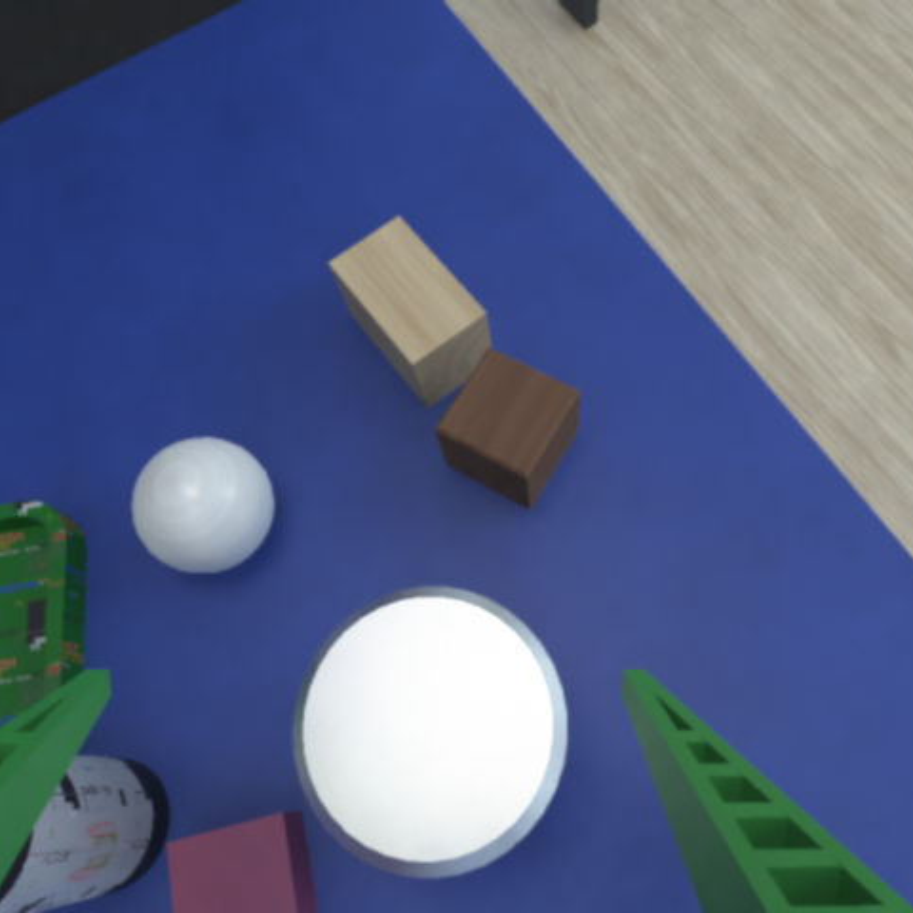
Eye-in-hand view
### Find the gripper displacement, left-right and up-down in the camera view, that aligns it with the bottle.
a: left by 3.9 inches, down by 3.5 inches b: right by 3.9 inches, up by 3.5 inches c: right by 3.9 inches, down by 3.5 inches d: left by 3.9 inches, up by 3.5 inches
a

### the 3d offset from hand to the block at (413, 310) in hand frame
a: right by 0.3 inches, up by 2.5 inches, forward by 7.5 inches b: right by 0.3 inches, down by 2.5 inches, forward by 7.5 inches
a

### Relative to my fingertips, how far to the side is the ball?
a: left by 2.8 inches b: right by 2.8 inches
a

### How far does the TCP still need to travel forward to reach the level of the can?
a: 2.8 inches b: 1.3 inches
b

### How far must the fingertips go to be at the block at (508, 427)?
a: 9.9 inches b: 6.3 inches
b

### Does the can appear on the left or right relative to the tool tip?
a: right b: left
a

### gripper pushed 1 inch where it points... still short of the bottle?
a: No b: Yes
b

